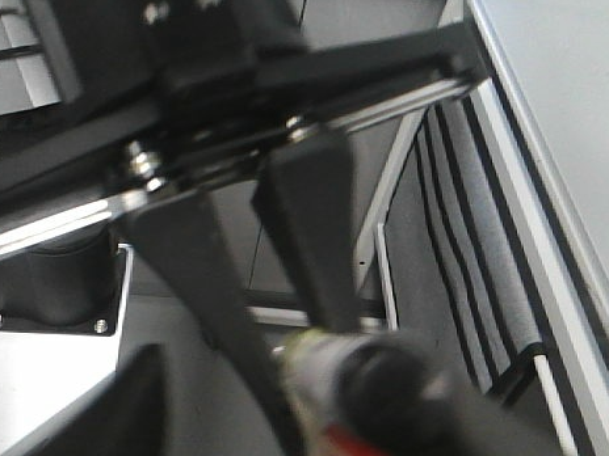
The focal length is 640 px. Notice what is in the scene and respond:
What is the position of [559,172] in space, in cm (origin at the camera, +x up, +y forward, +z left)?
(4.5, 53.0, -20.6)

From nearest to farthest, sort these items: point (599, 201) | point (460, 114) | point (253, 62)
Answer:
point (253, 62) → point (599, 201) → point (460, 114)

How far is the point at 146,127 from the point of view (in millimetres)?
140

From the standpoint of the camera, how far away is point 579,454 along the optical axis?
475 millimetres

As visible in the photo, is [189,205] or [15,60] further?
[15,60]

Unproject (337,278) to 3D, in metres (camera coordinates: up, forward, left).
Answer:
(-0.012, 0.152, -0.008)

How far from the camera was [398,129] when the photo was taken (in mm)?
971

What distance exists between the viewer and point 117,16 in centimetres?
14.1

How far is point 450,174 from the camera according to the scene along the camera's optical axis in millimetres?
753

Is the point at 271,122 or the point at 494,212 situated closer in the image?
the point at 271,122

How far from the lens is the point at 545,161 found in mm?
546

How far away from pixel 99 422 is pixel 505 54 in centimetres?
64.6

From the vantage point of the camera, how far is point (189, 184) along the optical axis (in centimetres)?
14.6

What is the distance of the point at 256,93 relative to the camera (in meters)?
0.144

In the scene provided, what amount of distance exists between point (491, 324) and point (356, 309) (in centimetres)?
49.3

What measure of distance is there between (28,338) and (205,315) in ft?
1.132

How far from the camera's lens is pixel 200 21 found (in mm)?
138

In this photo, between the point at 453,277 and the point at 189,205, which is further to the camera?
the point at 453,277

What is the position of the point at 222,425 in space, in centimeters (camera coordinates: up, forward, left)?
(-37.2, 122.0, 15.5)

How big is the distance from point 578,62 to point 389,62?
0.419 metres

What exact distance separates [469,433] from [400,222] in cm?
86.6

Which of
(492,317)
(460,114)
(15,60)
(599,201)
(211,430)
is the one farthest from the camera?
(211,430)

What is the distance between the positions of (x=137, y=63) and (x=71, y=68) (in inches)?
0.78
